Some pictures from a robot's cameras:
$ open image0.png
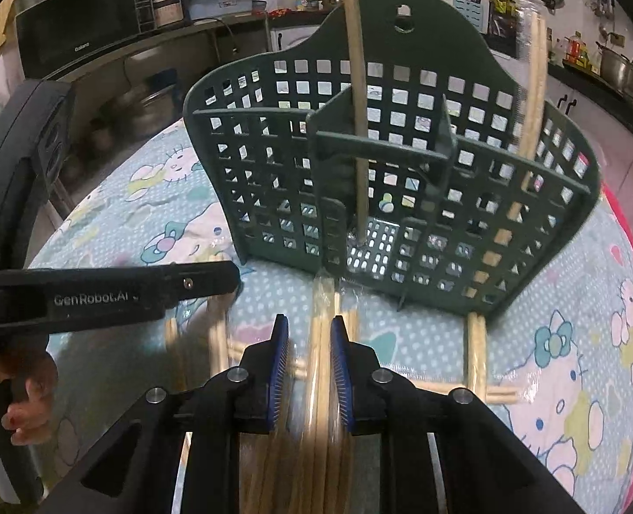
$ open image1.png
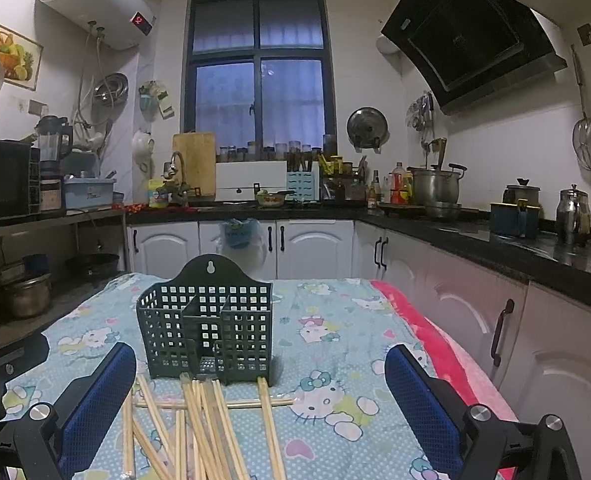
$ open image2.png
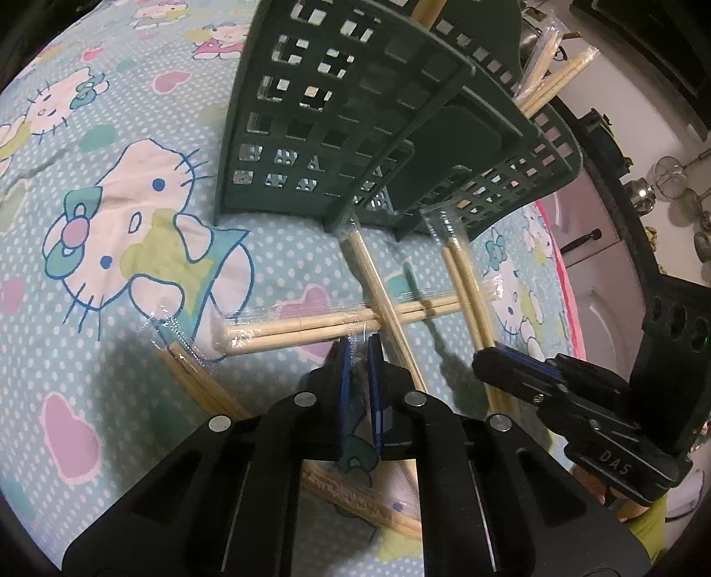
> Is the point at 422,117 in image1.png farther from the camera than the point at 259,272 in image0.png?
Yes.
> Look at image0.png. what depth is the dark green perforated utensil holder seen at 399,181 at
~0.165 m.
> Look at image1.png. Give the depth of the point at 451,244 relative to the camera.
~0.635 m.
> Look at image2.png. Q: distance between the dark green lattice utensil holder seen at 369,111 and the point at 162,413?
~0.129 m.
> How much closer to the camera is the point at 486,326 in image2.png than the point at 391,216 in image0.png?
0.064 m.
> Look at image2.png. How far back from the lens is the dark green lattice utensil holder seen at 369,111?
~0.077 m.
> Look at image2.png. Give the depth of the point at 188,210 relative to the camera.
~0.105 m.
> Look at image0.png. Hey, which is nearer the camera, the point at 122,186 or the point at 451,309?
The point at 451,309.
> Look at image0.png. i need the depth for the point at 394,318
~0.147 m.
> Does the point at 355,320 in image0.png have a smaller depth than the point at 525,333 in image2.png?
Yes.
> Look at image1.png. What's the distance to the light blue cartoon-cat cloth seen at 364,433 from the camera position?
~0.272 m.
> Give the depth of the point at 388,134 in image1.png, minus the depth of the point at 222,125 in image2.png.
1.937 m.
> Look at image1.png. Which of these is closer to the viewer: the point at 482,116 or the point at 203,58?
The point at 482,116.
